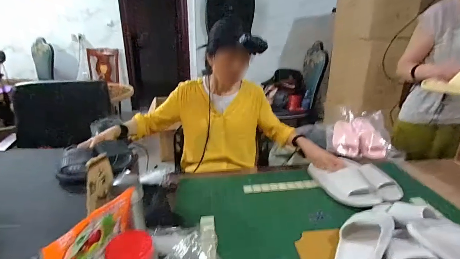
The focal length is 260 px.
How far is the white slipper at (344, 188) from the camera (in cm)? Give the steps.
Edges: (308, 167), (382, 201)
Real span across the line of sight ≈ 27.9 cm
Apparent span = √((382 - 308)² + (201 - 167)²) = 81 px
Distance from the camera = focal length · real span / apparent span = 260 · 27.9 / 81 = 89.6 cm
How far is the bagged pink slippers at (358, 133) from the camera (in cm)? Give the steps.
Edges: (326, 133), (389, 133)
Real span across the line of sight ≈ 28.8 cm
Apparent span = 389 - 326 = 63 px
Distance from the camera = focal length · real span / apparent span = 260 · 28.8 / 63 = 118.9 cm
